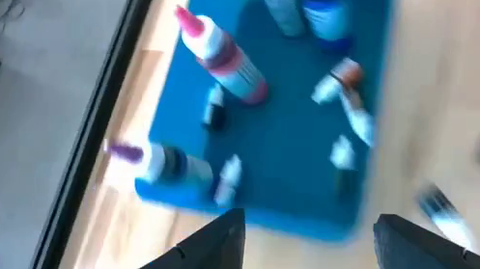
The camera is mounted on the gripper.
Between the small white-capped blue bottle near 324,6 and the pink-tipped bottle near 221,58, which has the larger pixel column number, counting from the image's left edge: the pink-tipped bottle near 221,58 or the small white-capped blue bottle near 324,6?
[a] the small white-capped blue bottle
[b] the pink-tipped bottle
a
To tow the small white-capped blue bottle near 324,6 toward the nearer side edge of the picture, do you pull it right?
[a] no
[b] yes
b
